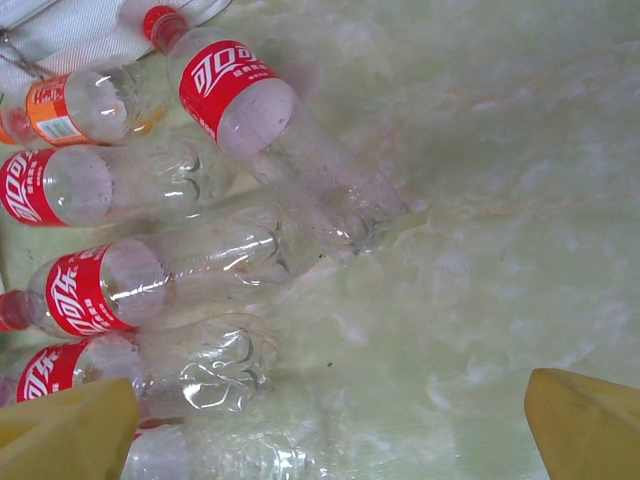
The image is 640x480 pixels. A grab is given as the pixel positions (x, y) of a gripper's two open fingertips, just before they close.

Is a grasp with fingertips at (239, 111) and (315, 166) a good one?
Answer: No

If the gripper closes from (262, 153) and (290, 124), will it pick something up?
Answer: No

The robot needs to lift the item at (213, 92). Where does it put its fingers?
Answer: [[230, 180], [315, 90]]

